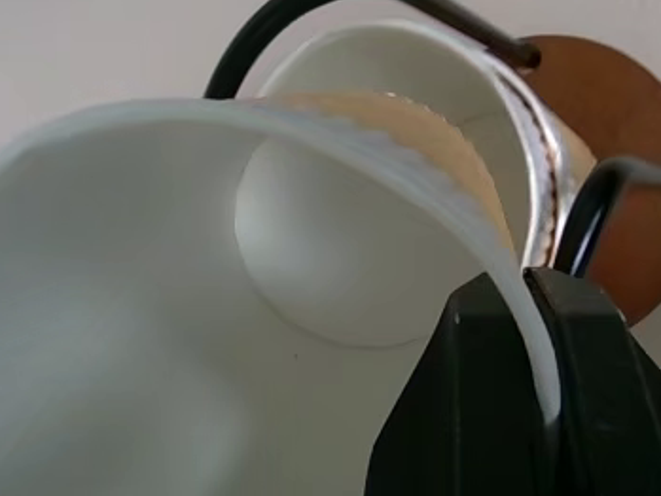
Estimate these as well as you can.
Seen from the camera, of point (x=161, y=481) and point (x=332, y=288) the further one is point (x=332, y=288).
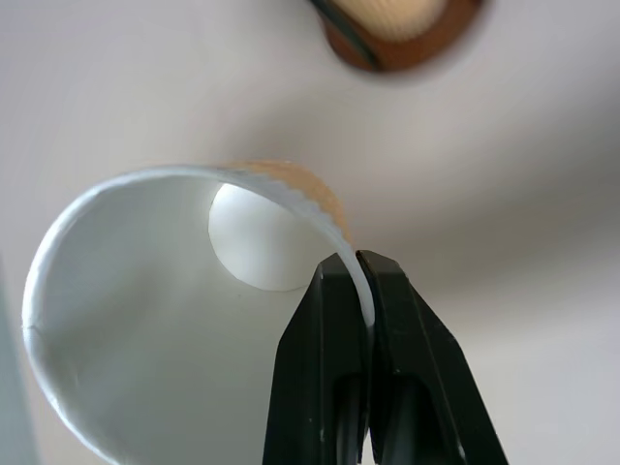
Seen from the camera, of point (x=364, y=310) and point (x=244, y=211) the further one is point (x=244, y=211).
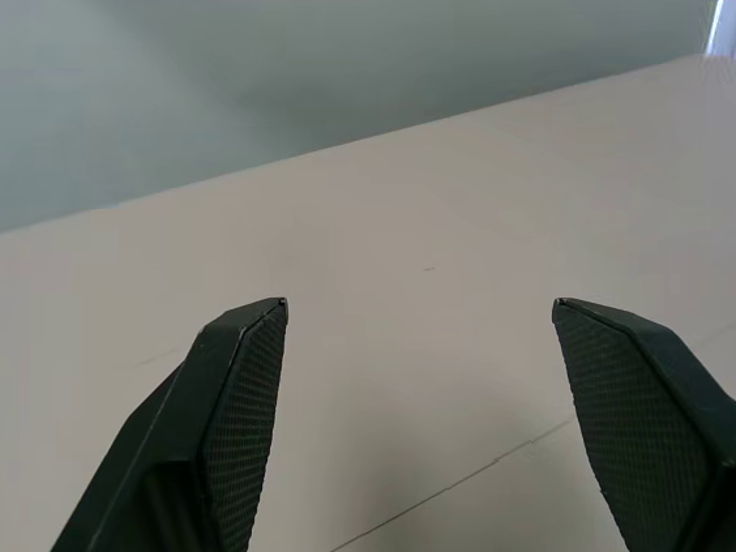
Seen from the camera, of point (x=653, y=423) and point (x=411, y=540) the further one is point (x=411, y=540).
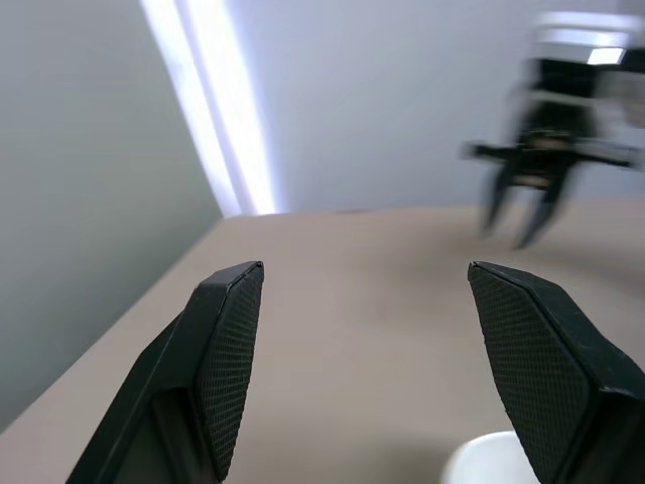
Seen from the camera, of point (x=192, y=410) and point (x=586, y=35) the further one is point (x=586, y=35).
